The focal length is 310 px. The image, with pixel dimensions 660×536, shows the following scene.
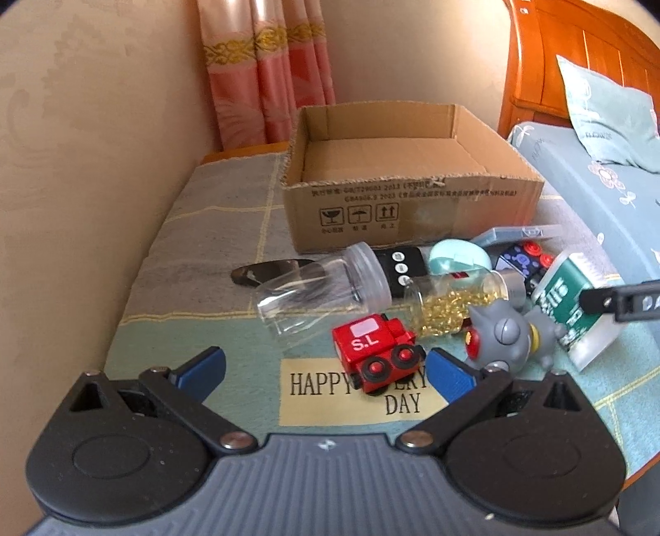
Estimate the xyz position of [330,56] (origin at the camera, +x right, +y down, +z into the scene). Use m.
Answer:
(0.014, -0.783, 0.890)

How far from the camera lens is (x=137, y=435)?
0.053 meters

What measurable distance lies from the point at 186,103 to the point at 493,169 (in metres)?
0.490

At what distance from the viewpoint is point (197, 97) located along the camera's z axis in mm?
464

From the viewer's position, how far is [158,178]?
0.361 metres

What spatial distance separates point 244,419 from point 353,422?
2.99 inches

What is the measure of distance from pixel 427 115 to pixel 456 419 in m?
0.474

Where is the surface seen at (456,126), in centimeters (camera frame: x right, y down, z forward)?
(20.9, -24.3, 42.3)

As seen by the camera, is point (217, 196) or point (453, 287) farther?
point (217, 196)

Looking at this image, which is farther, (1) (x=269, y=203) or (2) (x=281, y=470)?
(1) (x=269, y=203)

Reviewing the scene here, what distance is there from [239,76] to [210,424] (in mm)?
582

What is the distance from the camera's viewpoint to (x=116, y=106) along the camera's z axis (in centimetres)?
25.3

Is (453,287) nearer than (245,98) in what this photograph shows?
Yes

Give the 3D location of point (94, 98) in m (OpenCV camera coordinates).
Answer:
(-0.246, -0.189, 0.213)

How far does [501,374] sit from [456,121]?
0.459 metres

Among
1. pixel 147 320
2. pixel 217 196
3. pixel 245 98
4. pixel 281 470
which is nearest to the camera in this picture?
pixel 281 470

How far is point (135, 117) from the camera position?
296 millimetres

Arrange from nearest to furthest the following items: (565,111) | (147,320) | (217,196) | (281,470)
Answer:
(281,470) → (147,320) → (217,196) → (565,111)

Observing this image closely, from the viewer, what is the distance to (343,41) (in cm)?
84.5

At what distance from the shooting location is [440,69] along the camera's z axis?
91.0 centimetres

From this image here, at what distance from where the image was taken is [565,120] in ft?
2.619

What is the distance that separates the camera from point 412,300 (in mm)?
217

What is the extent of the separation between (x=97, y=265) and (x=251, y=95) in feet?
1.408
